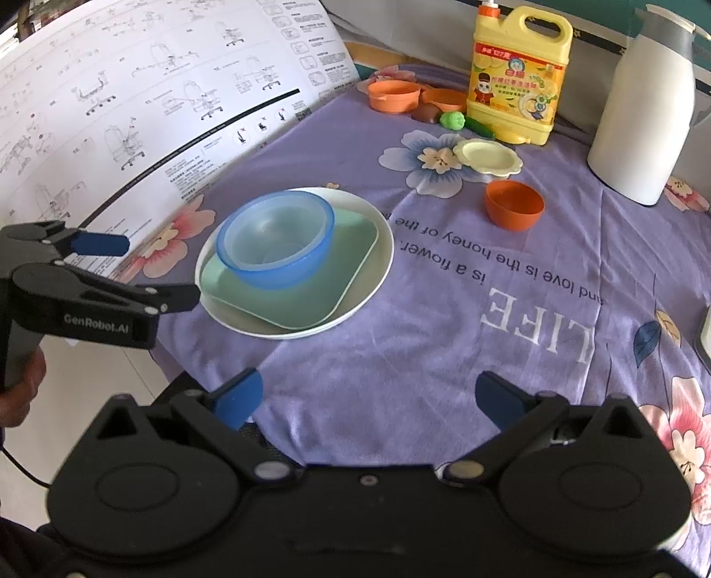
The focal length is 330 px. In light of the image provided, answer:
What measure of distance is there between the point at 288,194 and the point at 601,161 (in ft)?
1.529

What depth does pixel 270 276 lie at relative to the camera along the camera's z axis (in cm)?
24.7

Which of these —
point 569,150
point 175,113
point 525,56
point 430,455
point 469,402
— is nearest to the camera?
point 430,455

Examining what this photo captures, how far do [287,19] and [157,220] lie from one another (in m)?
0.519

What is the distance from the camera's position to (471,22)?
17.56 inches

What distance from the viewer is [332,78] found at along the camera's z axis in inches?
24.23

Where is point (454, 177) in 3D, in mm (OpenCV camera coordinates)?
(110, -148, 391)

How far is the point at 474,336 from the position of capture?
259 millimetres

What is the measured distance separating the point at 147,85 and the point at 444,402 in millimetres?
600

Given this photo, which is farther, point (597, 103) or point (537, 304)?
point (597, 103)

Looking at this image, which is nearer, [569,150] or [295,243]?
[295,243]

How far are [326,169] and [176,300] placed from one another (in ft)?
0.971

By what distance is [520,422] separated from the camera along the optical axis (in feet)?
0.232

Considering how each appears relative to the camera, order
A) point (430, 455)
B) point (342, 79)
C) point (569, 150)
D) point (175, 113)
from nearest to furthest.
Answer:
point (430, 455) → point (175, 113) → point (569, 150) → point (342, 79)

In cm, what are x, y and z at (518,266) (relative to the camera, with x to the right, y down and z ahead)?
(14.9, -2.8, 30.0)

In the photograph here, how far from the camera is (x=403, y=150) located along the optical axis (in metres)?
0.436

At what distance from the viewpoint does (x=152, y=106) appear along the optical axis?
1.228ft

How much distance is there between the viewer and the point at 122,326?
0.410 feet

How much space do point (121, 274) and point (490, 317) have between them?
433 millimetres

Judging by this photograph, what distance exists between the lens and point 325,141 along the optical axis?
1.514 feet

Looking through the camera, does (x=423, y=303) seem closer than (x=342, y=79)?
Yes

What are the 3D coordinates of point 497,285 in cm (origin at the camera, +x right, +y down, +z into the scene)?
(12.0, -0.9, 28.9)

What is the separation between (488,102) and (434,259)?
33.5cm
